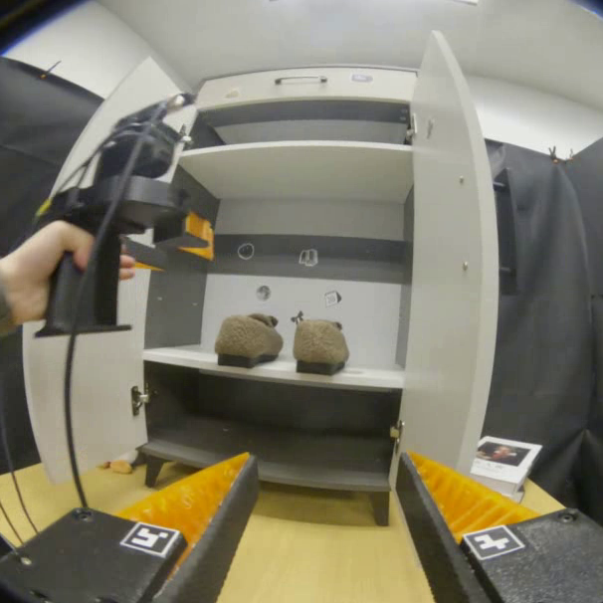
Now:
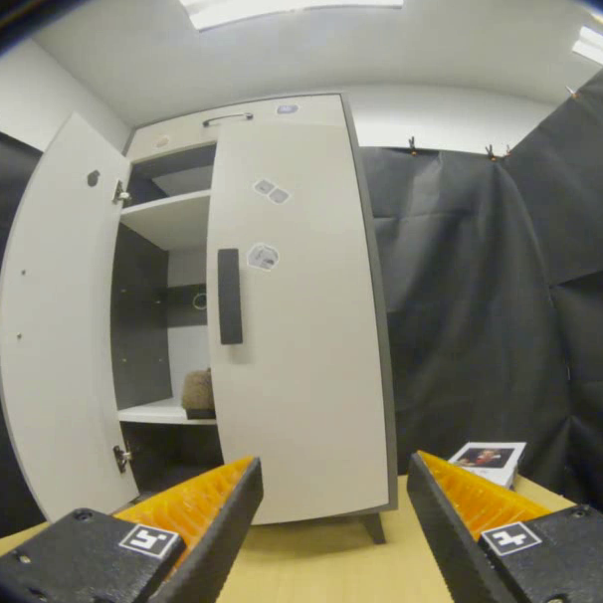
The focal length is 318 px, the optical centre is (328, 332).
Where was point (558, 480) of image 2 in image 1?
[559, 490]
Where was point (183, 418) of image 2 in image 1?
[213, 363]
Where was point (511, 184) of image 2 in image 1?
[570, 189]
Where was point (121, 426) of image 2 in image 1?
[145, 365]
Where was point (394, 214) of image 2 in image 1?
hidden
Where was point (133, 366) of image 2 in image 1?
[168, 306]
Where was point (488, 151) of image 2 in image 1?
[551, 152]
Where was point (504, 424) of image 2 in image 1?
[523, 425]
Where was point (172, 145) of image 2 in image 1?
[242, 98]
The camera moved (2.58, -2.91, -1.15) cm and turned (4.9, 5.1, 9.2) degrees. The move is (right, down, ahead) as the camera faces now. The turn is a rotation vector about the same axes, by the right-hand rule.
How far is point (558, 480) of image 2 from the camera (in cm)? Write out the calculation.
Match in image 1: (559, 490)
Lens distortion: too large to triangulate
Depth ≈ 93.8 cm
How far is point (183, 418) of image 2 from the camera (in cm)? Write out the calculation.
Match in image 1: (213, 363)
Lens distortion: too large to triangulate
Depth ≈ 46.8 cm
